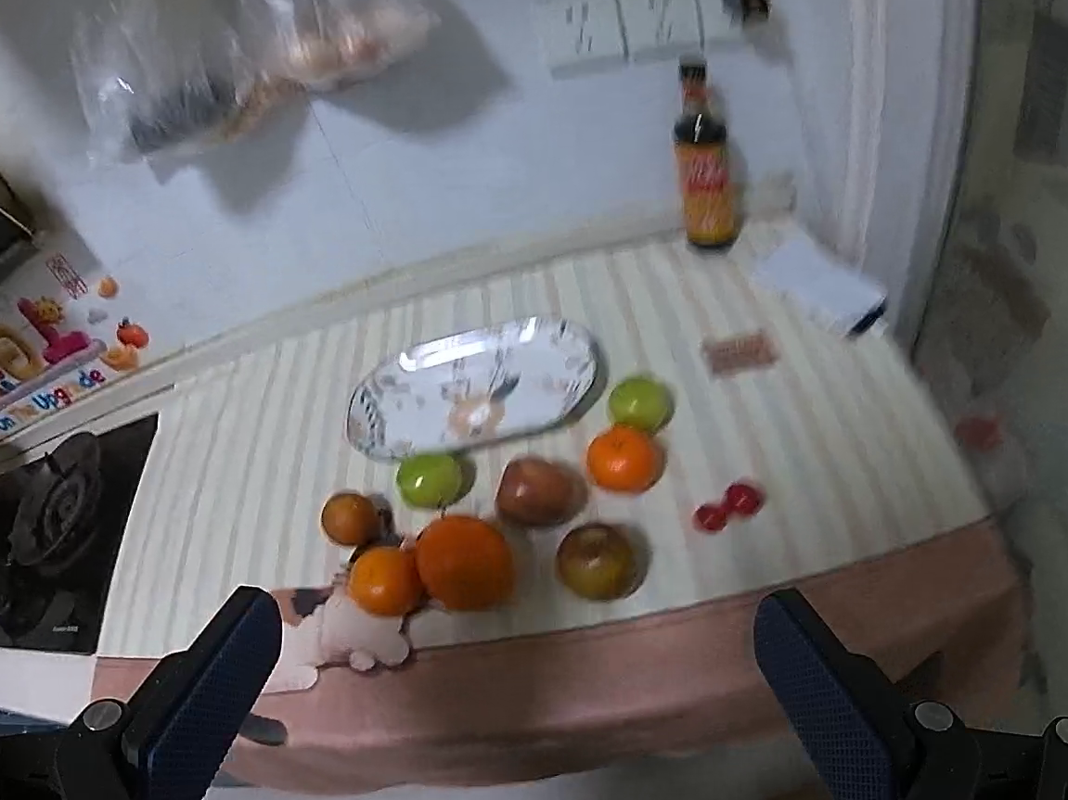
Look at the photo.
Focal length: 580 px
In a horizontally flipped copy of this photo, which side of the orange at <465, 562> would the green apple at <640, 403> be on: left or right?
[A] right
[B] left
[B] left
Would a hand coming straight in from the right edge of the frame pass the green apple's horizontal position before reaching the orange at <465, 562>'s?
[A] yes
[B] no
[A] yes
